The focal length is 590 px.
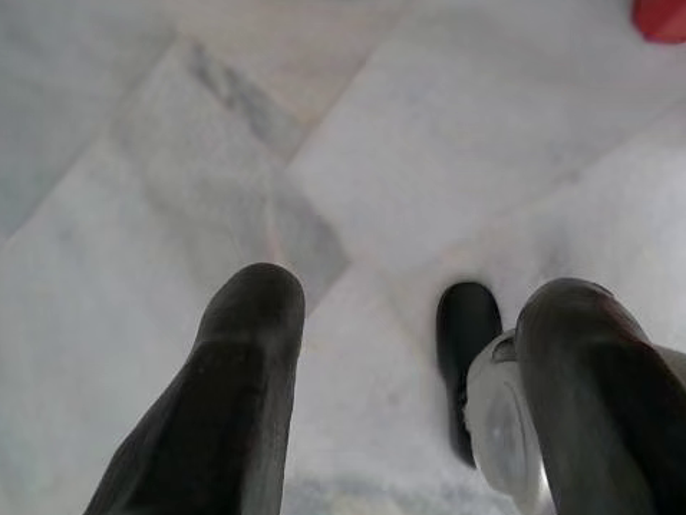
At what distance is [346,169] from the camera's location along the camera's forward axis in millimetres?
657

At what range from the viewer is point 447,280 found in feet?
2.085

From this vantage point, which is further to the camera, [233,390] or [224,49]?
[224,49]

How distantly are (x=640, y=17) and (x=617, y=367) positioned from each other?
687 millimetres

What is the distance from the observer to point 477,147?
64.5 centimetres

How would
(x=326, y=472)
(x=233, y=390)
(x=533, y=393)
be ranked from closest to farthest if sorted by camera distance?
(x=233, y=390), (x=533, y=393), (x=326, y=472)

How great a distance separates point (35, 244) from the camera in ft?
2.285

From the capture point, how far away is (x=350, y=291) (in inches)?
25.40

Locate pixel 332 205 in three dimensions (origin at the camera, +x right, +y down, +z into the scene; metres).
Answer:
(-0.012, -0.057, 0.655)

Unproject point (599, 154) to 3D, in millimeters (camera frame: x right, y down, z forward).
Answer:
(282, -114, 633)

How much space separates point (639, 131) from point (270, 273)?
0.644 metres

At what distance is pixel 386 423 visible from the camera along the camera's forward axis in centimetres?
62.9

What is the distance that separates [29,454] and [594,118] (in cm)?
74.6

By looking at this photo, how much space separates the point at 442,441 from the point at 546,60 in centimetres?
43.5

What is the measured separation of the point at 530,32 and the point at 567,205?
199 millimetres

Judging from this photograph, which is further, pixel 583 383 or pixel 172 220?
pixel 172 220

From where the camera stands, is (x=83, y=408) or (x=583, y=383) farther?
(x=83, y=408)

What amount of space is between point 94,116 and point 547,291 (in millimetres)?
705

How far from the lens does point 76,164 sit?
2.292 feet

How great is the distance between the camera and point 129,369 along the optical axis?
67.1 cm

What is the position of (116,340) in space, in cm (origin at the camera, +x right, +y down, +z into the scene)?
(-25.8, 9.6, 67.5)

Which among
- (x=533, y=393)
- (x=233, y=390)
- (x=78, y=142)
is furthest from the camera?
(x=78, y=142)

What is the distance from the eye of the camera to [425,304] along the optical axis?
2.085 feet
